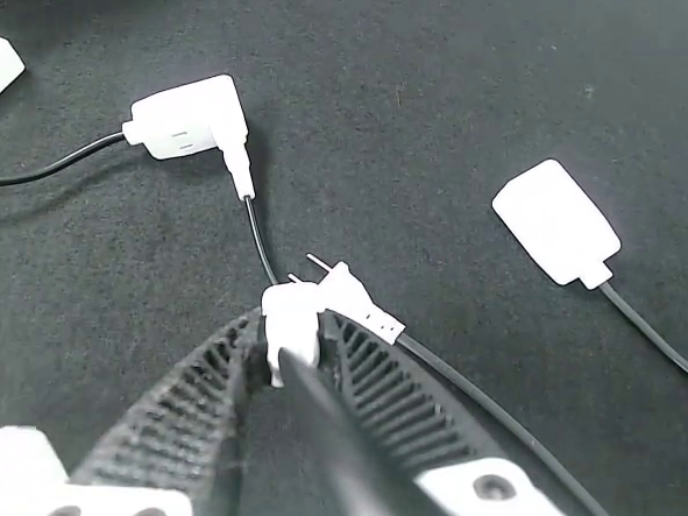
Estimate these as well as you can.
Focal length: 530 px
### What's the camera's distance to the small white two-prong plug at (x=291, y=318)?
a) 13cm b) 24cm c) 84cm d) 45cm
a

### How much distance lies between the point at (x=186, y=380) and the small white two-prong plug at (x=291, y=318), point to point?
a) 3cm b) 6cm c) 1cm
a

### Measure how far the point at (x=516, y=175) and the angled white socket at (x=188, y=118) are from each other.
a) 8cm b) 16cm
b

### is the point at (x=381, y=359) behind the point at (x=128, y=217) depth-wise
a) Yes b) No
b

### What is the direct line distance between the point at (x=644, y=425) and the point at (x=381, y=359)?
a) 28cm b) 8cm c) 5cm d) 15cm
d

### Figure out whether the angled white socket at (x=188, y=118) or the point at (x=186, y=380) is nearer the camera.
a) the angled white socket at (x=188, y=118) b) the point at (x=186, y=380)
b

